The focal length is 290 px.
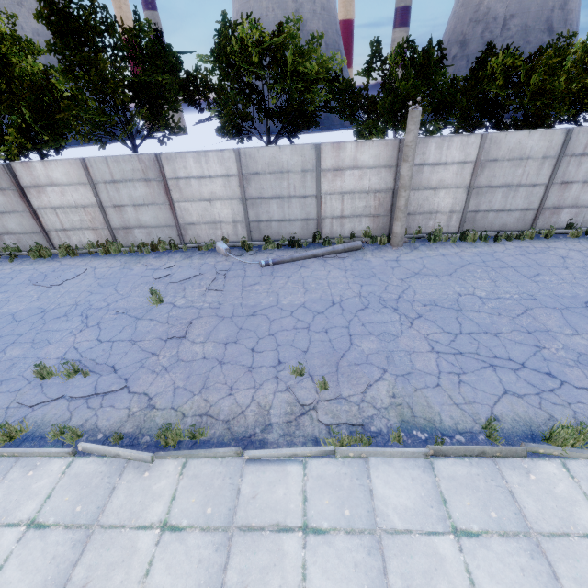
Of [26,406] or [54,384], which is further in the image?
[54,384]

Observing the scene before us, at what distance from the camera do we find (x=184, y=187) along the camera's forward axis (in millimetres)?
11781

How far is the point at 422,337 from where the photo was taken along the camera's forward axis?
7.15 meters

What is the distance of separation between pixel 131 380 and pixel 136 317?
2615 mm

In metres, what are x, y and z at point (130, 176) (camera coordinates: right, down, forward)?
(-6.46, -4.64, 11.65)

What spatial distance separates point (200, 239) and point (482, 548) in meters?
12.6

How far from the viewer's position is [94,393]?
6.19 metres

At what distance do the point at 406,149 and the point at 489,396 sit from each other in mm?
8001

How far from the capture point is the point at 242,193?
11773 mm

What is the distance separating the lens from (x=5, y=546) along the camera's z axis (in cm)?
408

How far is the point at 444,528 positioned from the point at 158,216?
43.4 ft

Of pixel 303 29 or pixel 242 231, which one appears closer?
pixel 242 231

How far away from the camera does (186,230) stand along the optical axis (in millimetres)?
12758

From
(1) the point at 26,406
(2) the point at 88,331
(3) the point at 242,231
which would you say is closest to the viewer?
(1) the point at 26,406

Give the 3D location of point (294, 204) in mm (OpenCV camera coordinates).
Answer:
(19, -3659, 12008)

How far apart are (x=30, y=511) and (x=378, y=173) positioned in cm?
1270

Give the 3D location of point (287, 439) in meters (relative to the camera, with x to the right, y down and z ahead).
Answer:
(-0.12, 2.55, 5.15)

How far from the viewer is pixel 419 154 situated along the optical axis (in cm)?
1085

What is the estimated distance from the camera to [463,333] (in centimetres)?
720

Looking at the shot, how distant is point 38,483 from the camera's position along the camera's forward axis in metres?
4.76

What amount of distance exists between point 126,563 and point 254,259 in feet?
29.7

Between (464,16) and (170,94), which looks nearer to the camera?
(170,94)

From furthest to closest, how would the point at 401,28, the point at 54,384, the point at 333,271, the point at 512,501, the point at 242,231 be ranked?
the point at 401,28 > the point at 242,231 > the point at 333,271 > the point at 54,384 > the point at 512,501
